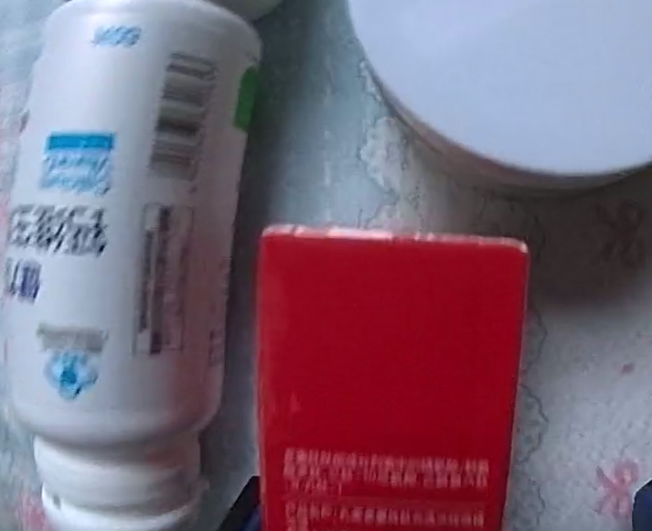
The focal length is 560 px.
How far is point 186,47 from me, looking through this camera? Approximately 7.3 cm
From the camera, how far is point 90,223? Approximately 7.0 cm
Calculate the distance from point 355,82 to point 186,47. Approximately 3.9 cm
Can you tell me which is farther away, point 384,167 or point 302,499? Point 384,167
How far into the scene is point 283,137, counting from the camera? Approximately 10.5 cm
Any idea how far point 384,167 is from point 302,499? Approximately 6.0 cm
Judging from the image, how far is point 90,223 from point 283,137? Approximately 4.6 cm
